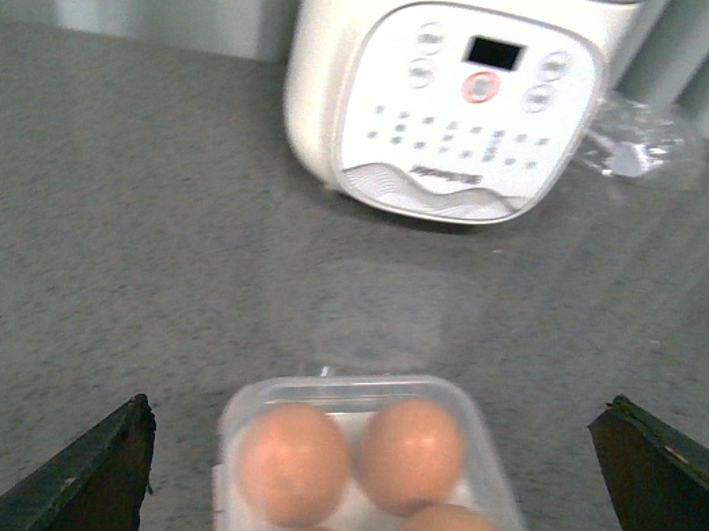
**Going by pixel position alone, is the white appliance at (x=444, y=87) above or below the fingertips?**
The white appliance at (x=444, y=87) appears above the fingertips in the photo.

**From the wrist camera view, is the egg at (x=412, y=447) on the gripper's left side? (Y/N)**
N

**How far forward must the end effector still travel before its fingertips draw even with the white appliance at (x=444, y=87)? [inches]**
The white appliance at (x=444, y=87) is 10.0in ahead.

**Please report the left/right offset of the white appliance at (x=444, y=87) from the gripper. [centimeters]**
Around 6.1cm right.

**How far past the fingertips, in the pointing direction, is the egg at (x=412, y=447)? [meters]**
0.065m ahead.

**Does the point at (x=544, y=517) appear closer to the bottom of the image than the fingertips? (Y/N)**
Y.

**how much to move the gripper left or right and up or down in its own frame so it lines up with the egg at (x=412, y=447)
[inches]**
It's 0.9in right and 2.9in down.

